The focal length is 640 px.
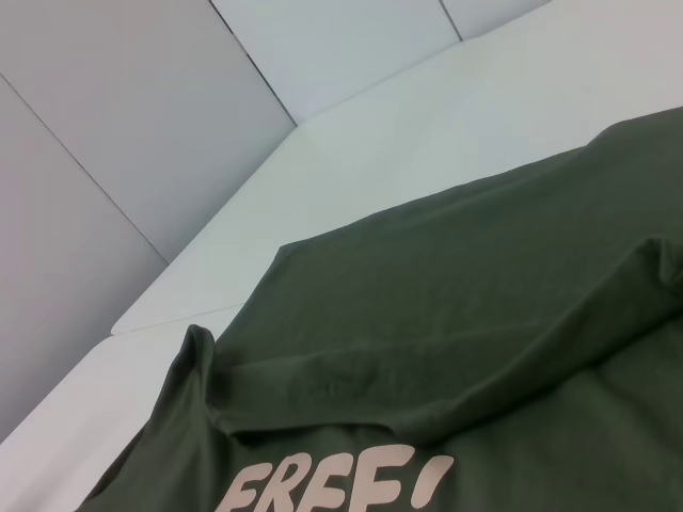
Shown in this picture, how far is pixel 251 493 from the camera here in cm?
41.8

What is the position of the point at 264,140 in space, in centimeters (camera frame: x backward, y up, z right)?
(-129.2, 23.5, -16.7)

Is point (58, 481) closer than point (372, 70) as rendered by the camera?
Yes

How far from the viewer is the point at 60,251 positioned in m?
1.021

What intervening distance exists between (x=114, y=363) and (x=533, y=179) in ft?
1.874

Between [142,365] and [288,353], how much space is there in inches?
11.44

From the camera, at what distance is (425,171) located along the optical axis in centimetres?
69.9

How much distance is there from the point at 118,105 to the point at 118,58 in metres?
0.081

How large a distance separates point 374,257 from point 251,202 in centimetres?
52.7

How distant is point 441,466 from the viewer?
0.334 m

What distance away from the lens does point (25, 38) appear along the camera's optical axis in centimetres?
101.9

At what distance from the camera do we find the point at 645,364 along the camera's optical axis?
0.310 meters

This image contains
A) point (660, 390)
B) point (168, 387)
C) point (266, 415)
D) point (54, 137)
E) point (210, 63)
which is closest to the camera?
point (660, 390)

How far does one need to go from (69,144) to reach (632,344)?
96.1cm

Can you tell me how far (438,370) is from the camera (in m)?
0.395

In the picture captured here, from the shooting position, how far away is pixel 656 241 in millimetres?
322

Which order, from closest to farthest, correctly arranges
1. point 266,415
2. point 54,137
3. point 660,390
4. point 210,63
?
point 660,390, point 266,415, point 54,137, point 210,63

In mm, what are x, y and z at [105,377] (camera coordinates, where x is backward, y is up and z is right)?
(-806, -148, -300)

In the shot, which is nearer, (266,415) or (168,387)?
(266,415)

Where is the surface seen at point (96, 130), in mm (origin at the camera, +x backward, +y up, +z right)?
(-1080, 210, -416)

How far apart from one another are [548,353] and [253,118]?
1046 millimetres

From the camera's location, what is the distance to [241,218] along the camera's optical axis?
1.034 m

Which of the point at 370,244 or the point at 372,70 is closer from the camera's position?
the point at 370,244
